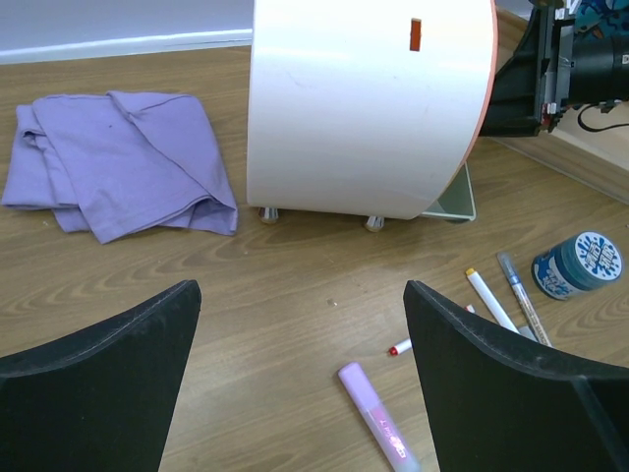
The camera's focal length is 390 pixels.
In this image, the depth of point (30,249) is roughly 38.6 centimetres.
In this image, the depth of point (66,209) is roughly 39.2 centimetres.
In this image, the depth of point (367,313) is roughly 42.4 centimetres.
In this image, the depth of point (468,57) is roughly 26.2 centimetres.
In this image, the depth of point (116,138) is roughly 41.6 centimetres.
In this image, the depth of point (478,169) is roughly 54.5 centimetres.
